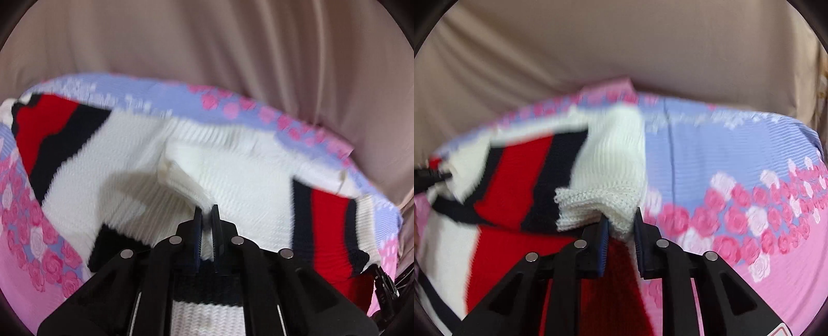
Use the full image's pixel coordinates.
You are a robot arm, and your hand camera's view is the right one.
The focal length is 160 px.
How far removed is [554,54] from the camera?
0.760ft

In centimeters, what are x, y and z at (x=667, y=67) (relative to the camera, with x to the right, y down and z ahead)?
(8.4, -19.9, 24.9)

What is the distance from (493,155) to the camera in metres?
0.222

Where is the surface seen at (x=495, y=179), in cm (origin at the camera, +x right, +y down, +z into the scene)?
(-20.4, 1.3, 19.2)

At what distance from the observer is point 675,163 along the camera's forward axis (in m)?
0.194

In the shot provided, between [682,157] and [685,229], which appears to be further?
[682,157]

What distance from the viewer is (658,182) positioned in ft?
0.596

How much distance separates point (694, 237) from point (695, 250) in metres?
0.013

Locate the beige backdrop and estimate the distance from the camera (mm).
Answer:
[621, 46], 220 mm

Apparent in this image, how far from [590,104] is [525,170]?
7.77 inches

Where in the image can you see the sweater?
[613, 160]

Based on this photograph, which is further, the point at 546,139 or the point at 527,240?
the point at 546,139

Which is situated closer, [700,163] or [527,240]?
[527,240]

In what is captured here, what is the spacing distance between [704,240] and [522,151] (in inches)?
11.09

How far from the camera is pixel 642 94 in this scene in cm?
32.2

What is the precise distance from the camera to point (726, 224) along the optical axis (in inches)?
5.57

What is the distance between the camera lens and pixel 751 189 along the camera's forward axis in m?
0.158

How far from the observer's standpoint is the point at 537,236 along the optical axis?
0.468 feet

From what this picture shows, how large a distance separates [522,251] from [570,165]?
121mm
